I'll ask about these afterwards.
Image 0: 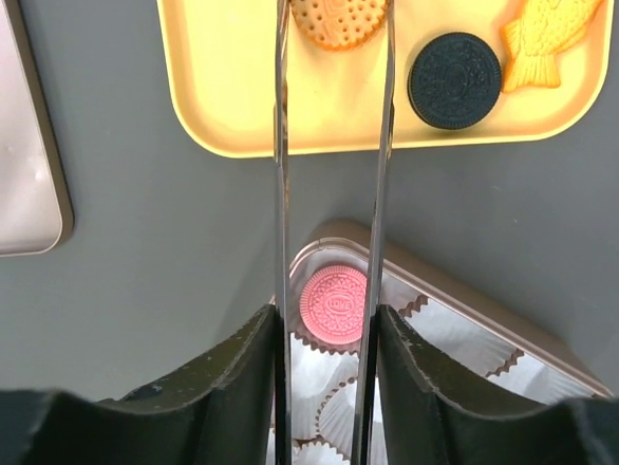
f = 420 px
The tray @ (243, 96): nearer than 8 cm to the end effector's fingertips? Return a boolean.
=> false
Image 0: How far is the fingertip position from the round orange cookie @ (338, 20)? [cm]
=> 14.9 cm from the fingertips.
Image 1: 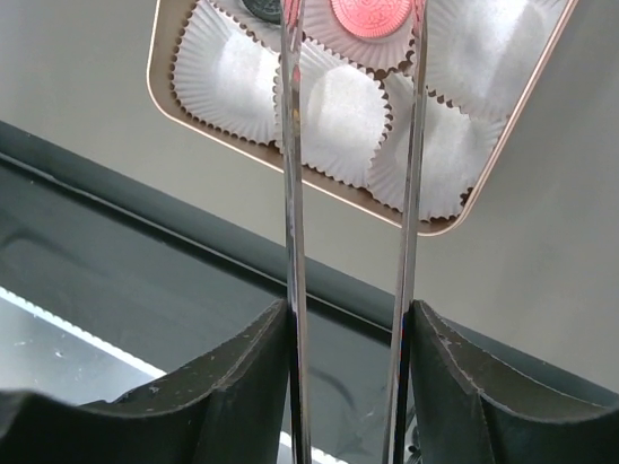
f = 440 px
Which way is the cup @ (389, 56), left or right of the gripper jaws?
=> Right, I think.
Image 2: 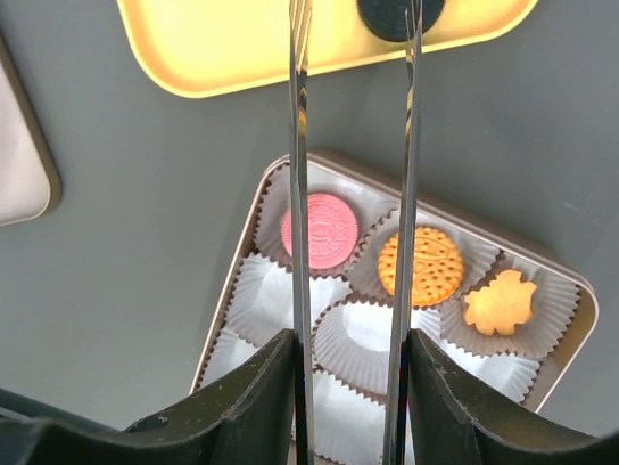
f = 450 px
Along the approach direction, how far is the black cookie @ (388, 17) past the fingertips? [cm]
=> 16.6 cm or so.
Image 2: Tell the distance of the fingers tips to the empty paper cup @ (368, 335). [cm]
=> I'd put it at 12.4 cm.
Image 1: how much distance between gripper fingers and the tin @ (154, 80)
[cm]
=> 17.7 cm away.
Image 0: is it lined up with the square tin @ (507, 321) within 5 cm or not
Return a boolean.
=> false
